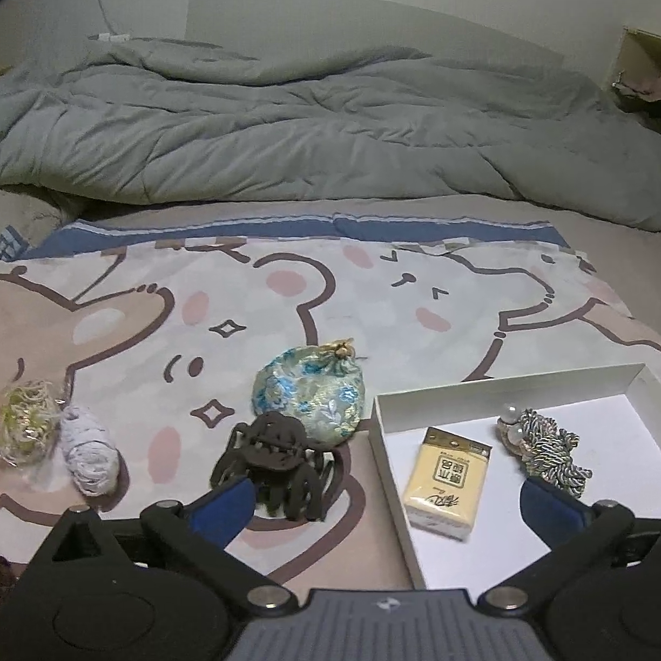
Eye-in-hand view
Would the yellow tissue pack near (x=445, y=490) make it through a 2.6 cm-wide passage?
No.
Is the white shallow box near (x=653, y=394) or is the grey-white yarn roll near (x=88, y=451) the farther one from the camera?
white shallow box
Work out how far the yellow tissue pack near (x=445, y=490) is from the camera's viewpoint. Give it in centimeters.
28.0
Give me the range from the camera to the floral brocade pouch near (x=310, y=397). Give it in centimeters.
31.7
